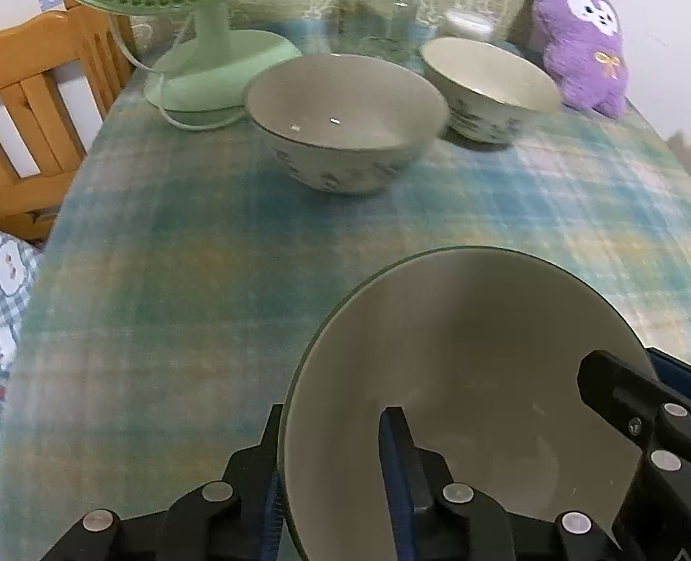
In this picture, how far from the camera is point <47, 431> (centimetres)?
Answer:
Close to 17.0 cm.
please estimate depth for point <450, 214>
Use centimetres.
Answer:
Roughly 27.9 cm from the viewpoint.
Which of point <109, 135> or point <282, 435> is the shorter distance from the camera?
Answer:
Closer: point <282, 435>
Which lies at a shorter distance from the camera: point <21, 186> or point <370, 219>?
Answer:
That's point <370, 219>.
Estimate depth: point <21, 356>. Use centimetres.
Answer:
Roughly 19.1 cm from the viewpoint.
Measure how far point <47, 431> and point <450, 214> are from each other. Use centimetres.
Answer:
~30.1 cm
